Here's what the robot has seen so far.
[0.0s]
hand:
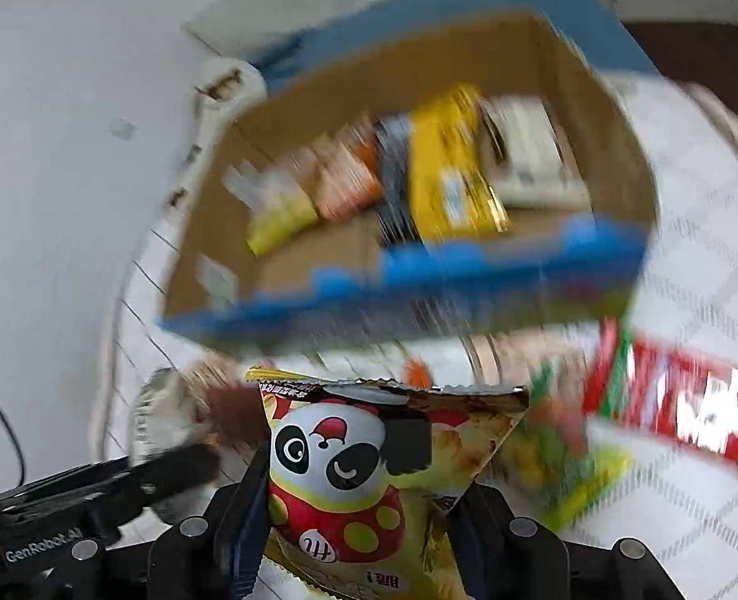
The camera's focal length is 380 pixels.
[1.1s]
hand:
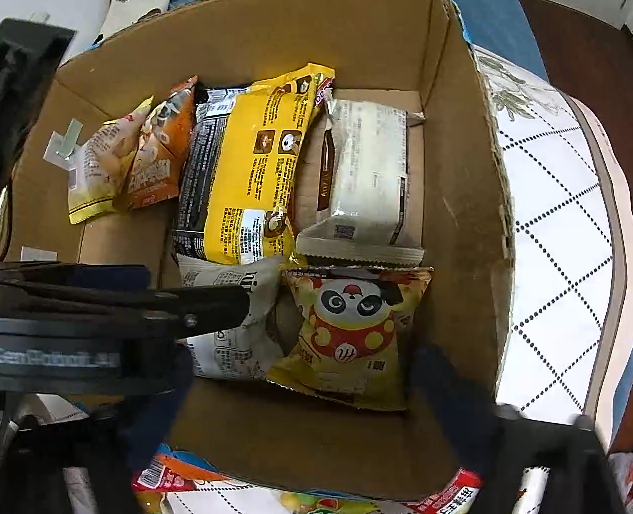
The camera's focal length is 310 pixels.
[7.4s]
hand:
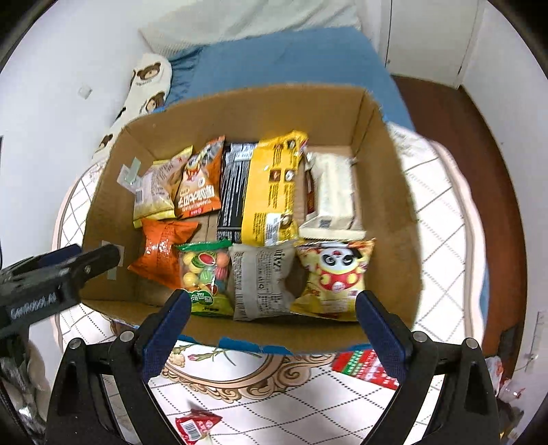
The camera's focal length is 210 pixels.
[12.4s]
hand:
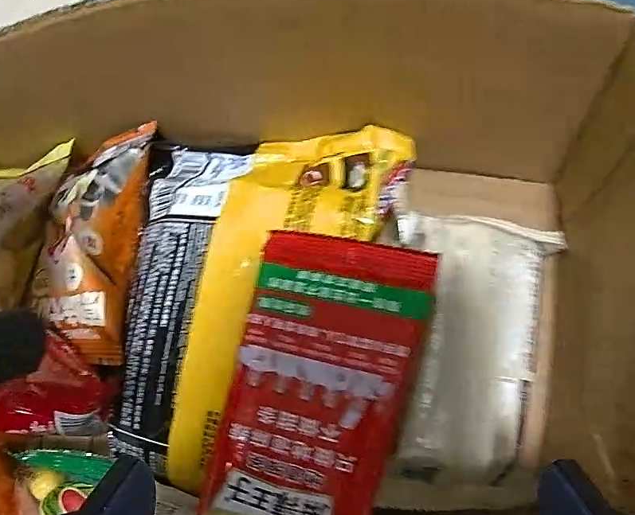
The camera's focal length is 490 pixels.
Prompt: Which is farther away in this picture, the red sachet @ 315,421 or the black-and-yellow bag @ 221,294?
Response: The black-and-yellow bag.

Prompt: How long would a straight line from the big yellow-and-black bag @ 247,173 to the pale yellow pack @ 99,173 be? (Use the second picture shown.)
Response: 13.6 cm.

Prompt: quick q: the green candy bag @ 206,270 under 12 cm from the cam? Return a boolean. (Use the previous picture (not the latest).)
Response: False

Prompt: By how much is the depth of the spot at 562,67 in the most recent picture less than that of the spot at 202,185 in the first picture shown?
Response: 22.8 cm.

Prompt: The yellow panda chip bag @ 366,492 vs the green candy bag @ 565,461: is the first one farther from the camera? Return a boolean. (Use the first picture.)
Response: False

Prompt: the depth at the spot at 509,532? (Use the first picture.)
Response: 6.7 cm.

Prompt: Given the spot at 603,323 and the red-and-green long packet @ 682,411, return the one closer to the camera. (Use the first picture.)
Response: The red-and-green long packet @ 682,411.

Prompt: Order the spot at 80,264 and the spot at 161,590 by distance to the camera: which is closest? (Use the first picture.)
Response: The spot at 161,590.

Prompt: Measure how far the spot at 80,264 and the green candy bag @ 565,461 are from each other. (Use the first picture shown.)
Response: 125.4 cm.

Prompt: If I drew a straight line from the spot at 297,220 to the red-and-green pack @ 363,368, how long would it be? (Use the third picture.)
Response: 19.5 cm.

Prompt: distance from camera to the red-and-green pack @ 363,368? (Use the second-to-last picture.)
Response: 19.3 cm.

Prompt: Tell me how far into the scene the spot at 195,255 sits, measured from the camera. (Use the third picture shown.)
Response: 23.2 cm.

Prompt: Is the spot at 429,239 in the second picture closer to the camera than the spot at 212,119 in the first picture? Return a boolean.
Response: True

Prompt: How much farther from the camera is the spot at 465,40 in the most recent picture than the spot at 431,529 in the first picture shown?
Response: 6.0 cm.

